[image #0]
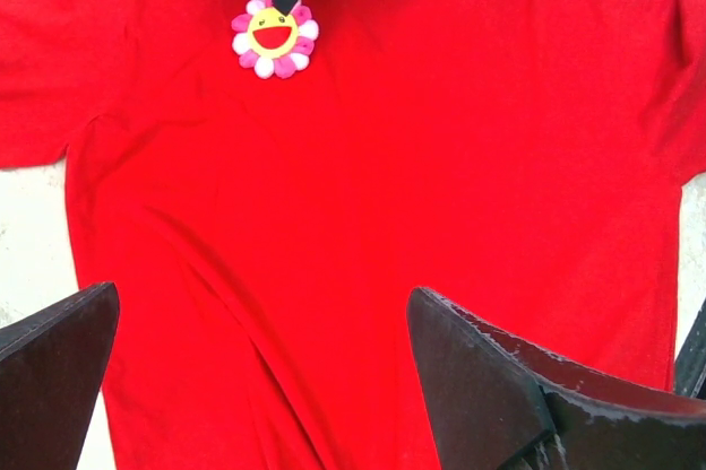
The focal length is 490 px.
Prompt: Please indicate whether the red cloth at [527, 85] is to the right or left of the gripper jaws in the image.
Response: right

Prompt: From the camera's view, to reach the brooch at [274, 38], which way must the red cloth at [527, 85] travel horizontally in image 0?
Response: left

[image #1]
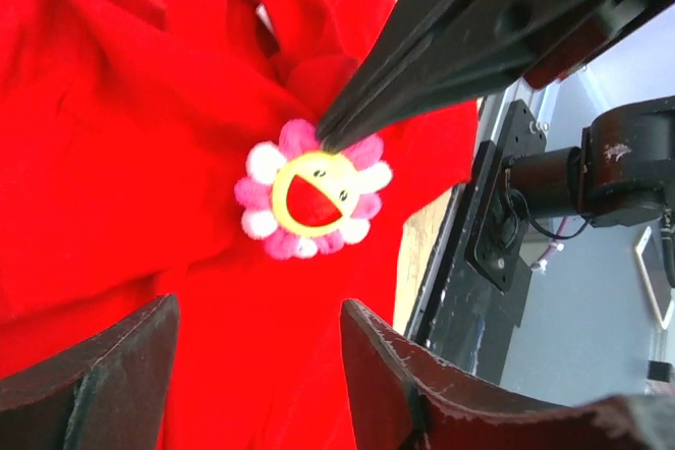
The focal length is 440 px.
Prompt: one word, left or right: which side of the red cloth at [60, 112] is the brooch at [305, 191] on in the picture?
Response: right

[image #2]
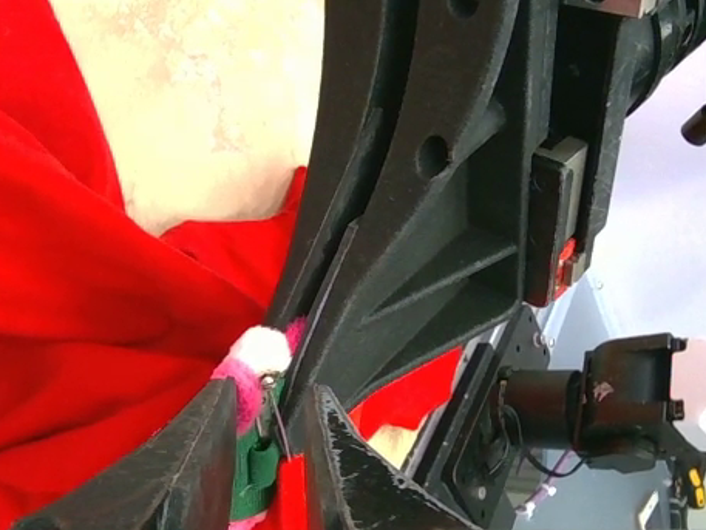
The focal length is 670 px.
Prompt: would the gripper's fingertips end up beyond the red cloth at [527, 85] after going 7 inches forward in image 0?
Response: no

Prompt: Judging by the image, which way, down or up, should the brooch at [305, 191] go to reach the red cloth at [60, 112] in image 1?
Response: up

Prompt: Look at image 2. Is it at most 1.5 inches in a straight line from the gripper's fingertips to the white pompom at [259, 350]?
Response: yes

